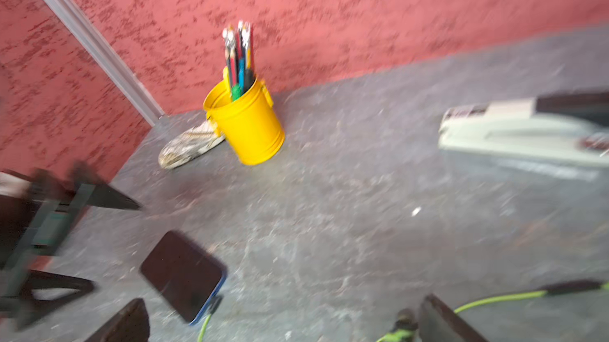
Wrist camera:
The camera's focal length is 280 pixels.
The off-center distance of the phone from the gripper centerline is 12.7 cm left.
